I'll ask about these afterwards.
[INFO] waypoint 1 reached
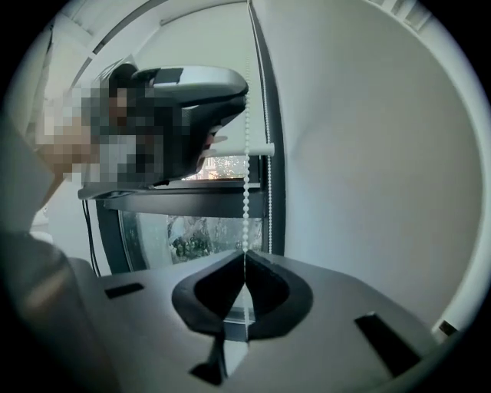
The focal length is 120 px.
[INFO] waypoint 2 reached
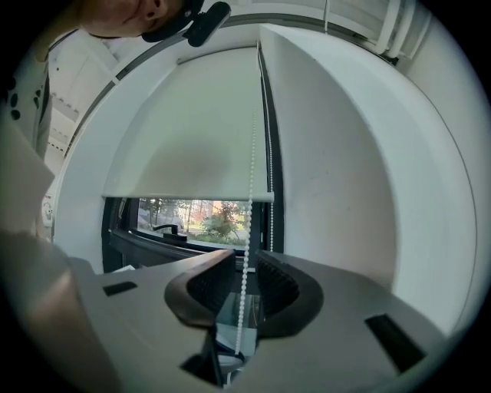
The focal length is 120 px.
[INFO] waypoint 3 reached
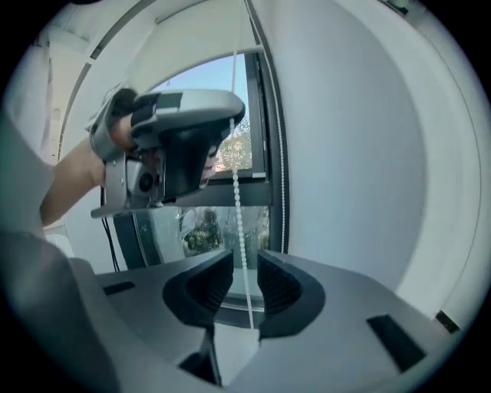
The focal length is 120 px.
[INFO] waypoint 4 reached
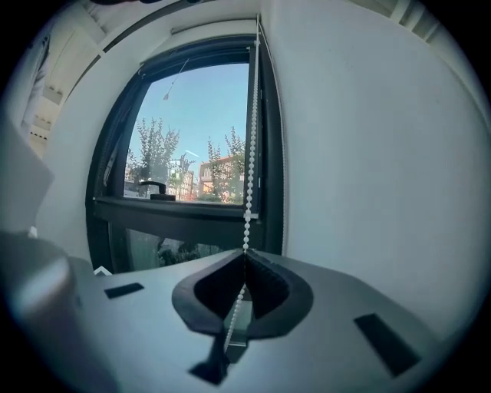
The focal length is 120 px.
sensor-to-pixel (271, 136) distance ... 227 millimeters
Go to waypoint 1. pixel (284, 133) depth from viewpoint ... 208 millimeters
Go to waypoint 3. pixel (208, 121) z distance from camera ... 106 millimeters
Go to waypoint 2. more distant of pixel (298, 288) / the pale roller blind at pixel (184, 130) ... the pale roller blind at pixel (184, 130)
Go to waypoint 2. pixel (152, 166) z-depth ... 309 millimeters
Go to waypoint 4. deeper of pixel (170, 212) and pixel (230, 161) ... pixel (230, 161)
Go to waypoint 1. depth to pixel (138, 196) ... 300 millimeters
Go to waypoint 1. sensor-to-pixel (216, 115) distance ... 98 millimeters
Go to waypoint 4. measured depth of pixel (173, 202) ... 271 millimeters
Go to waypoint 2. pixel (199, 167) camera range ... 290 millimeters
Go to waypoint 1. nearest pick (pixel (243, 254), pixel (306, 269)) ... pixel (306, 269)
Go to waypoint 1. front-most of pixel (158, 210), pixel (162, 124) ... pixel (162, 124)
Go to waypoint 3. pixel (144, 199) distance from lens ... 106 millimeters
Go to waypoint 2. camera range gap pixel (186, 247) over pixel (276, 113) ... 73 millimeters
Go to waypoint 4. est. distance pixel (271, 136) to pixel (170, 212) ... 297 millimeters
